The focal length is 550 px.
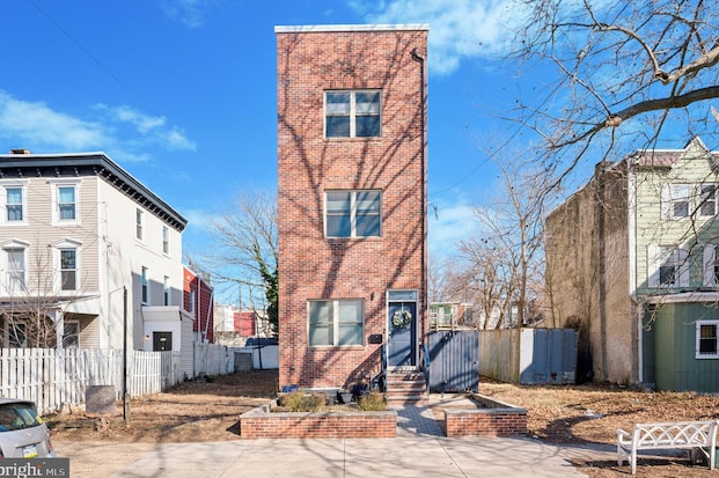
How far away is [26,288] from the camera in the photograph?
2035 centimetres

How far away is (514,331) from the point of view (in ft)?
74.3

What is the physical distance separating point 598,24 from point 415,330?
10001mm

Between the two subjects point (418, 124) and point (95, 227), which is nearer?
point (418, 124)

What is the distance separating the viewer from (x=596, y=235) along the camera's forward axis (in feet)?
74.6

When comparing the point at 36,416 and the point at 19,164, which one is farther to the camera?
the point at 19,164

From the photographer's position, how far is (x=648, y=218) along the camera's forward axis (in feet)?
66.2

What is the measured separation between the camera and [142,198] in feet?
82.4

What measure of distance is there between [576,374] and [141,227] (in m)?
20.1

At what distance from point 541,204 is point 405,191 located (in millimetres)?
6732

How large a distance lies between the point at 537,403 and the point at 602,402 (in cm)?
197

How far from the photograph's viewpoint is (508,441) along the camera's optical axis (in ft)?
34.8

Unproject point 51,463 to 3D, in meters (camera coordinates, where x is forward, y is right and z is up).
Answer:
(7.07, -3.97, -2.89)

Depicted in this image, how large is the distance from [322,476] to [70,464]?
4.16m

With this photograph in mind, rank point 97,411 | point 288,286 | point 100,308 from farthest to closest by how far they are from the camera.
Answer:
1. point 100,308
2. point 288,286
3. point 97,411

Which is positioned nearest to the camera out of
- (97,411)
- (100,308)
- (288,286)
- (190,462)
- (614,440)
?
(190,462)

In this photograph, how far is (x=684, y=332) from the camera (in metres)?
17.8

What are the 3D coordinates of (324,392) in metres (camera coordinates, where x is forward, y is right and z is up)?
(15.73, -1.00, -4.42)

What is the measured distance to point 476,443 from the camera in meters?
10.4

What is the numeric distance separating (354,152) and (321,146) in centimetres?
103

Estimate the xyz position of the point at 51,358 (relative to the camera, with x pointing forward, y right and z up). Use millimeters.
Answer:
(13635, -7652, -2962)

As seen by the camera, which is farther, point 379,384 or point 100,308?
point 100,308

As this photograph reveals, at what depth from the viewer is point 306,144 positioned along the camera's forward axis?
54.6ft
